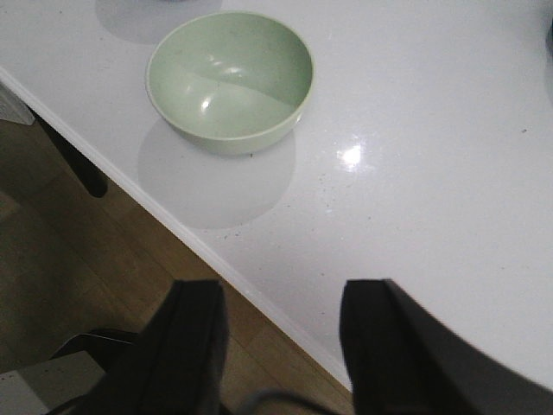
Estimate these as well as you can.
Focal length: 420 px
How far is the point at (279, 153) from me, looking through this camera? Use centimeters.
37.2 cm from the camera.
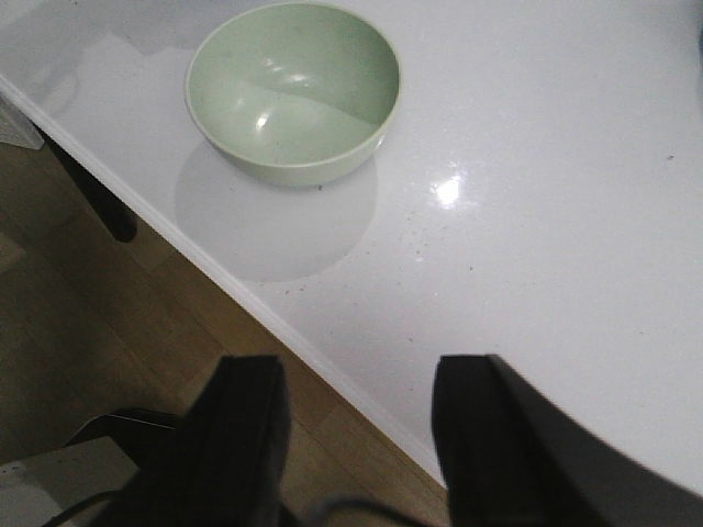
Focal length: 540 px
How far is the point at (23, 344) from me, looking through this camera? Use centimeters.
108.5 cm from the camera.
